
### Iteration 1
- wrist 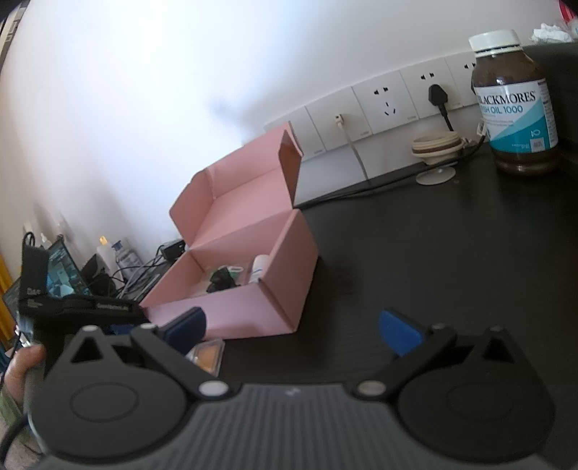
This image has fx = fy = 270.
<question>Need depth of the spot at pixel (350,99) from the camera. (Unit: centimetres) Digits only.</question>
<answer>37.7</answer>

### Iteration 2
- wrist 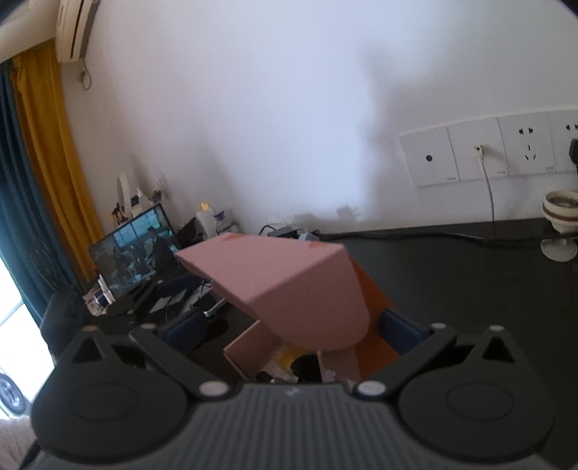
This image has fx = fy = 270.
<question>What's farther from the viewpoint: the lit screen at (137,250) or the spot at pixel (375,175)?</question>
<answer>lit screen at (137,250)</answer>
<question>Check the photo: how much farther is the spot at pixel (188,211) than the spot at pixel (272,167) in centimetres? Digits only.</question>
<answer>39.5</answer>
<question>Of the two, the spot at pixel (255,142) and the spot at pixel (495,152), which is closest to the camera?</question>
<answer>spot at pixel (495,152)</answer>
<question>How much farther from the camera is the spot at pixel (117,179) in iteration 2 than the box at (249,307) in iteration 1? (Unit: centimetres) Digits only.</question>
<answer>89.4</answer>
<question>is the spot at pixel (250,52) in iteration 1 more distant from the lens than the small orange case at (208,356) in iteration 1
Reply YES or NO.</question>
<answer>YES</answer>
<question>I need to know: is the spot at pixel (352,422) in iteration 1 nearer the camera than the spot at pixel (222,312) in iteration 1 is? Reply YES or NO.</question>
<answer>YES</answer>
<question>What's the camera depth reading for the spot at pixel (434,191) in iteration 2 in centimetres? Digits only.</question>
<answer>39.3</answer>
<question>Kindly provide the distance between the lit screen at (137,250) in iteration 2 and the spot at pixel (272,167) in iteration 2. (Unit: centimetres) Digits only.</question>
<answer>49.4</answer>
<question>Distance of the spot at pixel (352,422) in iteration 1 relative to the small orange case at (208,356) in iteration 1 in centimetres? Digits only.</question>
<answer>20.4</answer>
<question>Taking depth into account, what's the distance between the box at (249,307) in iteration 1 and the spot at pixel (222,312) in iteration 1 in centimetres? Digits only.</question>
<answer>2.9</answer>
